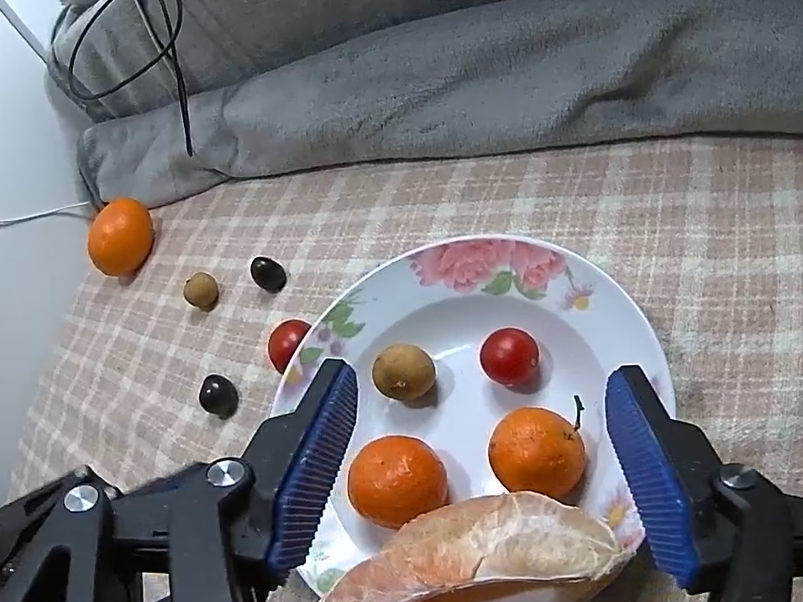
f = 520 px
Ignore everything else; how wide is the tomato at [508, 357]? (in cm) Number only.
2.4

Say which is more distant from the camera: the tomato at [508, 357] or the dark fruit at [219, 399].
dark fruit

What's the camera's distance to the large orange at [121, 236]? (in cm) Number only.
38.6

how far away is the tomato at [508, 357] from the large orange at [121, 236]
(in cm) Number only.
38.1

